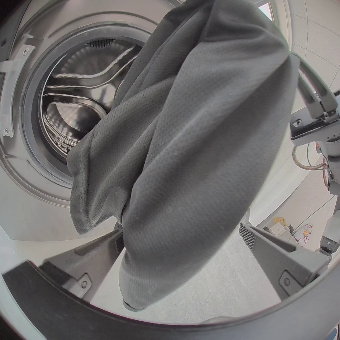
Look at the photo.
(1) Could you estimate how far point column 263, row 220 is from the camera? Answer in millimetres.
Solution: 1272 millimetres
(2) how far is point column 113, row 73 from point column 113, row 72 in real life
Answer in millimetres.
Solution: 5 millimetres
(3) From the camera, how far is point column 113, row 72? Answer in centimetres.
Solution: 29 centimetres
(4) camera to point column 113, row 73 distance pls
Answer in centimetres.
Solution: 30 centimetres
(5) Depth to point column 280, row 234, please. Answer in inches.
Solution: 57 inches
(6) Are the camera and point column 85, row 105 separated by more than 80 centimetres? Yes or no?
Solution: No
